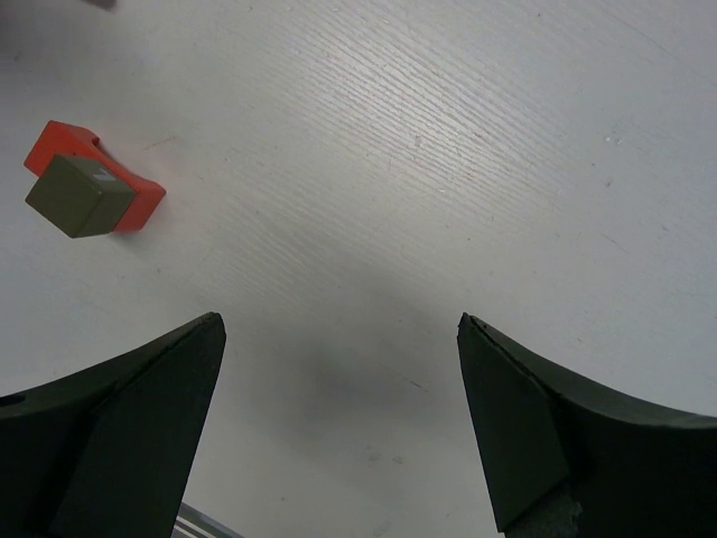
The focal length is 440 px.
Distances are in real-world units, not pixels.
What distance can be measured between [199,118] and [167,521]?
21.2 cm

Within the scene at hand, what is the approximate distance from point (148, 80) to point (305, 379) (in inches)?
7.79

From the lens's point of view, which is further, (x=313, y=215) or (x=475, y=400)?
(x=313, y=215)

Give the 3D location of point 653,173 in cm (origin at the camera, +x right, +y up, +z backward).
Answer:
(16.2, 5.6, -23.8)

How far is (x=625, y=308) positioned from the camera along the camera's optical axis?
25.2cm

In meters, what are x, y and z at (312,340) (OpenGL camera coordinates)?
(-0.029, -0.039, -0.268)

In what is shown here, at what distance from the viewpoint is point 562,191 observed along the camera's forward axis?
0.243 m

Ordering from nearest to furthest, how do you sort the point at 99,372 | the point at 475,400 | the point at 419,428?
the point at 99,372 < the point at 475,400 < the point at 419,428

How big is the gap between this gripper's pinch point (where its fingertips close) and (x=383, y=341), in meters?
0.120

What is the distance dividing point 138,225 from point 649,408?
0.260 meters

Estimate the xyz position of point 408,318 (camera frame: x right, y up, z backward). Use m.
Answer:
(0.029, -0.026, -0.262)

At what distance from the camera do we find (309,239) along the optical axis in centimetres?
25.8

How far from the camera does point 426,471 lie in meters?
0.278

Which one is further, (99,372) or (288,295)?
(288,295)

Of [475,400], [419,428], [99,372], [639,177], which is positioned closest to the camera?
[99,372]

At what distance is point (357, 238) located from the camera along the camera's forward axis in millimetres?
256

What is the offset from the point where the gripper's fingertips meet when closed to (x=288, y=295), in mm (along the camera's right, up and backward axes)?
(-36, 5, -115)

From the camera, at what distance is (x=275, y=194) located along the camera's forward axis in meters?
0.255

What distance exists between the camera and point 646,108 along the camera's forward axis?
23.3 centimetres

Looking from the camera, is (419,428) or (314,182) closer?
(314,182)

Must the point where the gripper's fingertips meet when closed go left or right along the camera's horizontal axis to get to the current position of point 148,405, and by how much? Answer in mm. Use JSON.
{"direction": "left", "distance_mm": 40}

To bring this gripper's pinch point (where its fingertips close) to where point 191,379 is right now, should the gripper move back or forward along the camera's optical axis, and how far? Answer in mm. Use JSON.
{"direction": "back", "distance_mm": 30}

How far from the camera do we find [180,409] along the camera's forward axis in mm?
113

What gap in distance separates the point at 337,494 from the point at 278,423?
62mm

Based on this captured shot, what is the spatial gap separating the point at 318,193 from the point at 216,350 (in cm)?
13.3

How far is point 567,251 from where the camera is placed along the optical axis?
24.9 cm
